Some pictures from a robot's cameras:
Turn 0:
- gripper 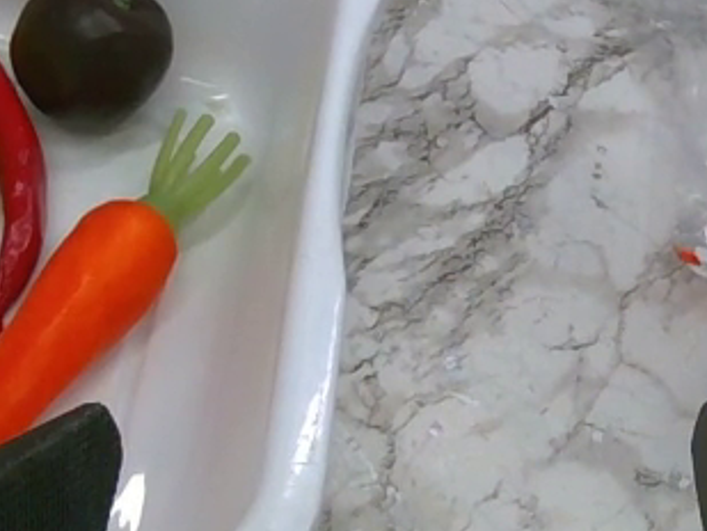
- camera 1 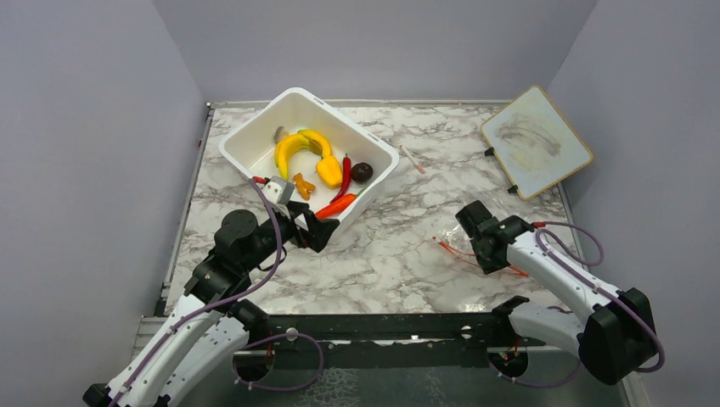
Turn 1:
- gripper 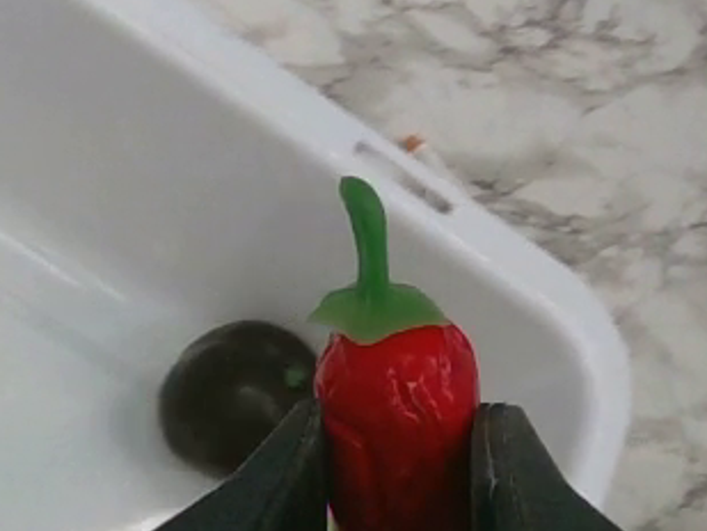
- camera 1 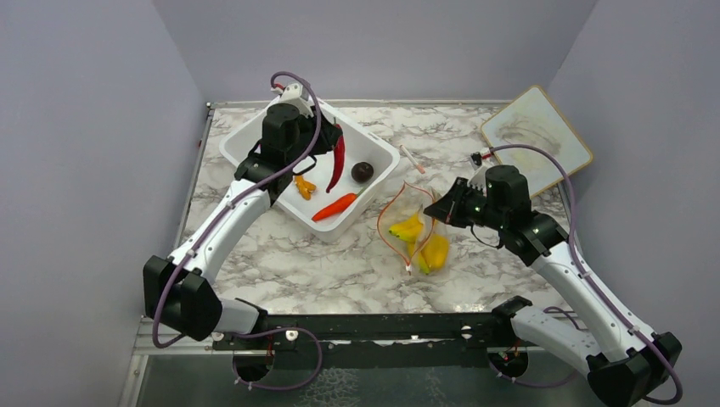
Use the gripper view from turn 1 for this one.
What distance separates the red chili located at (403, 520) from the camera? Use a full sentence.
The camera sees the red chili located at (403, 520) at a depth of 0.137 m.
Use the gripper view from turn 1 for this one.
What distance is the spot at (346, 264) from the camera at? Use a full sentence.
The distance between the lens and the spot at (346, 264) is 0.354 m.
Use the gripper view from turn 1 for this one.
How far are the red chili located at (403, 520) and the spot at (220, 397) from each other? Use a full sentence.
The real-world distance between the red chili located at (403, 520) and the spot at (220, 397) is approximately 0.240 m.
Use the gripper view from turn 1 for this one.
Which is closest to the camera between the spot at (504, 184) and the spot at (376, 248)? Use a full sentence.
Comparing how far the spot at (504, 184) and the spot at (376, 248) are from the camera, the nearer is the spot at (376, 248).
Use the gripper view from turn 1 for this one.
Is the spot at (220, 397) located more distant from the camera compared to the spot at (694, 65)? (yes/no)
No.
